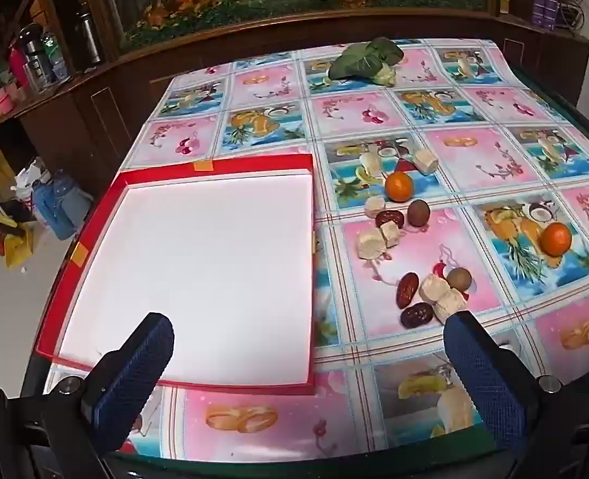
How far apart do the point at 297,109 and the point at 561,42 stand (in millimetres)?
1514

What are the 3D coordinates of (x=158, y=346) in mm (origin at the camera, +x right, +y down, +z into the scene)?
(-43, 34, 95)

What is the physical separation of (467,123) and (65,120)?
1.609m

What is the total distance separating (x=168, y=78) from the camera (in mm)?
1286

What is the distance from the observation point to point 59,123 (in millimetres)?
1216

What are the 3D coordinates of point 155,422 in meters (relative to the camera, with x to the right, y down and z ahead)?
(-0.110, 0.145, 0.215)

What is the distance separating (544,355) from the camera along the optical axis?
0.198 metres

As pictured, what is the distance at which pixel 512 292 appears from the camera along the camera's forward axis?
0.245 meters

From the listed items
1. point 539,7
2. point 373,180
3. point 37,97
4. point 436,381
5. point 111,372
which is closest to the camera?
point 111,372

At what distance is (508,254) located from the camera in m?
0.273

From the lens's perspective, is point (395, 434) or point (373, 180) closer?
point (395, 434)

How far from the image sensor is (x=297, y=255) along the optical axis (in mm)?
306

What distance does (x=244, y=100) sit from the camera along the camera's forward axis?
0.561 m

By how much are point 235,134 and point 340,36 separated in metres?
1.028

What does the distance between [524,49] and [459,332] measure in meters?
1.681

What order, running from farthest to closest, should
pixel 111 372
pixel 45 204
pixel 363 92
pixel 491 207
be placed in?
pixel 45 204, pixel 363 92, pixel 491 207, pixel 111 372

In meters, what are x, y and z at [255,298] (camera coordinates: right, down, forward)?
(-0.034, 0.051, 0.280)

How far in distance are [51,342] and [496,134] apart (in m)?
0.614

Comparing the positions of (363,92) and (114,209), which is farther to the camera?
(363,92)

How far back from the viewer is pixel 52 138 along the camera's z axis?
4.174 ft

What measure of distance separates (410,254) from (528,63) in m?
1.542

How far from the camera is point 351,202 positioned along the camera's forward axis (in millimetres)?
350

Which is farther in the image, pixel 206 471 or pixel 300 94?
pixel 300 94
